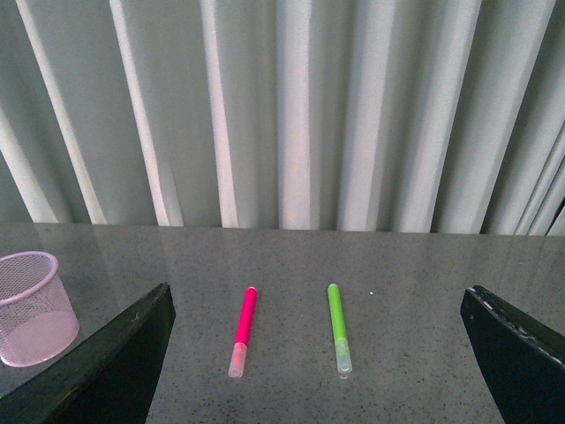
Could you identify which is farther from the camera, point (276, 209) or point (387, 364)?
point (276, 209)

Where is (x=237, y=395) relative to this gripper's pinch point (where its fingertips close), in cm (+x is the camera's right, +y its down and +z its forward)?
(-5.5, 16.4, 26.3)

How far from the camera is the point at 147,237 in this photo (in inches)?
24.98

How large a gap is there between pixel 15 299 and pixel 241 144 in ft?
1.230

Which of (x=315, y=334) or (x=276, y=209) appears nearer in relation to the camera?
(x=315, y=334)

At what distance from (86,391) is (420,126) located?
581 millimetres

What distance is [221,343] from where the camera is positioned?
1.390ft

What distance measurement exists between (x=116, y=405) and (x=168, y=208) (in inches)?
24.10

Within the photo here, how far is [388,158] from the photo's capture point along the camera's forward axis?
609 mm

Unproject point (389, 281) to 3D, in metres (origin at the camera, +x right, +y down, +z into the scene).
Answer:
(0.159, 0.097, 0.525)

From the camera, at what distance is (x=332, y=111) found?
0.581 m

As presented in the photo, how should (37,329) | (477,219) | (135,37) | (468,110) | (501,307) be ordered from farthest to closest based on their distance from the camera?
1. (477,219)
2. (468,110)
3. (135,37)
4. (37,329)
5. (501,307)

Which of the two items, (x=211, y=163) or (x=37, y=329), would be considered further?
(x=211, y=163)

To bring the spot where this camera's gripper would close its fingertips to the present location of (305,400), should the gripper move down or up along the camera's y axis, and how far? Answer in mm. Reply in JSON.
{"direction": "down", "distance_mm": 166}

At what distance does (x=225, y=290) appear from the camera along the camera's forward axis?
50.9 centimetres

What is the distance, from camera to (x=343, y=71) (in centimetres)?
55.0

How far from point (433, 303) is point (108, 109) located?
0.590 m

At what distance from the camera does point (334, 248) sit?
0.605 m

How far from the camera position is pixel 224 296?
0.498 metres

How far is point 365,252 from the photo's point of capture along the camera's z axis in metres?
0.593

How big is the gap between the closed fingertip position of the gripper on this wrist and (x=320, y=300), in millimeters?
400

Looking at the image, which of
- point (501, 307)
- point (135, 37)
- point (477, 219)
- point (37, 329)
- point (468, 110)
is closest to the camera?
point (501, 307)

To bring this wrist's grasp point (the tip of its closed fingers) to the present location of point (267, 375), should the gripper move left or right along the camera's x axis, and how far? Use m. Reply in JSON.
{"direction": "left", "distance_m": 0.024}

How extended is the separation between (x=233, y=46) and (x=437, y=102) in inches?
12.25

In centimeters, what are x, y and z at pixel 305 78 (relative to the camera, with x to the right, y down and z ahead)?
(3.3, -20.1, 51.1)

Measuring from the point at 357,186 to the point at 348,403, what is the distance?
35.5 cm

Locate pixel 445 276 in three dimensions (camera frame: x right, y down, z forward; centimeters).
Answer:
(24.9, 9.2, 53.6)
